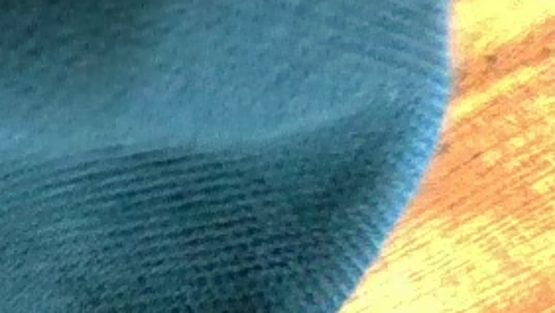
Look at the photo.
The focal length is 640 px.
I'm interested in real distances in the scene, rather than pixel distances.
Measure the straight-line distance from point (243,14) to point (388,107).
It's about 26 mm.
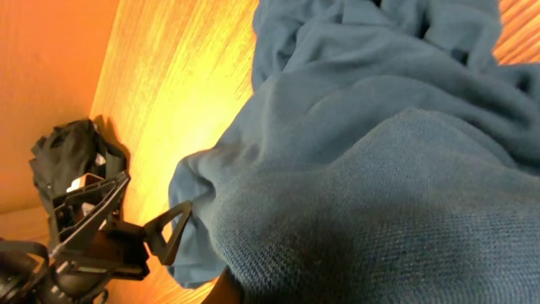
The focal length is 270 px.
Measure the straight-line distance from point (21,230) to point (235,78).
It's about 907 mm.
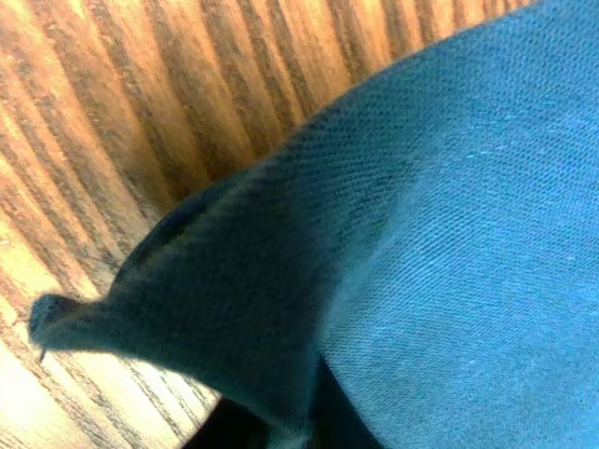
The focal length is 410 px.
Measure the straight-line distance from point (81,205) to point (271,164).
It's about 36 mm.
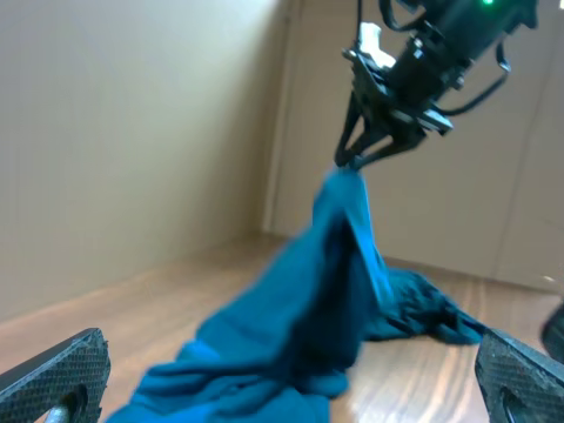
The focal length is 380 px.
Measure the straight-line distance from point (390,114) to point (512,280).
It's about 708 mm.
